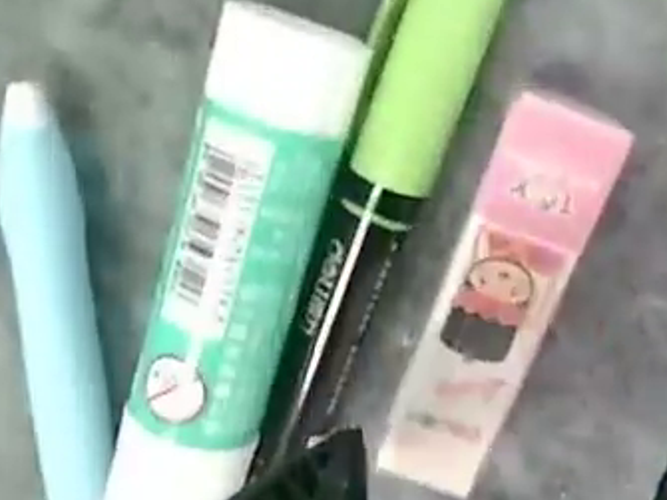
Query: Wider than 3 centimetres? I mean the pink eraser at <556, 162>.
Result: No.
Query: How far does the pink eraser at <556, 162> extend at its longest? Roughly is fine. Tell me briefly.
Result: It's 6 centimetres long.
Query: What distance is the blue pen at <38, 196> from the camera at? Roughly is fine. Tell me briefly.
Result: Approximately 12 centimetres.
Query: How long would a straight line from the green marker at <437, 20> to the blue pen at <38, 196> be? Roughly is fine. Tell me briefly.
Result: Around 6 centimetres, point to point.
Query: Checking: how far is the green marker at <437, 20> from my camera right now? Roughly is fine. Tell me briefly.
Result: Depth: 11 centimetres.
